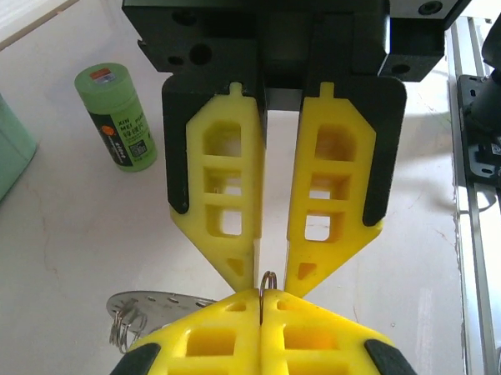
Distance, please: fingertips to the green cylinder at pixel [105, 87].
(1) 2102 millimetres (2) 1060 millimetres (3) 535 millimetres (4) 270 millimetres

(4)

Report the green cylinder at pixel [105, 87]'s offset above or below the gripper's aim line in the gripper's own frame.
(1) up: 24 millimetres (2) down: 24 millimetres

(1)

